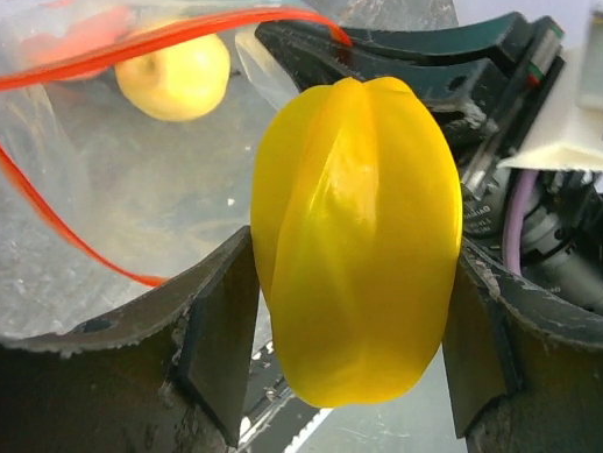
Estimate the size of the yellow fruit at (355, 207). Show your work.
Actual size ≈ 8.8 cm
Endpoints: (342, 79), (376, 402)
Apparent size = √((376 − 342)² + (402 − 79)²) = 325 px
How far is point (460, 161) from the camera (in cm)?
16.2
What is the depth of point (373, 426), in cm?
57.3
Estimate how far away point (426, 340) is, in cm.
11.8
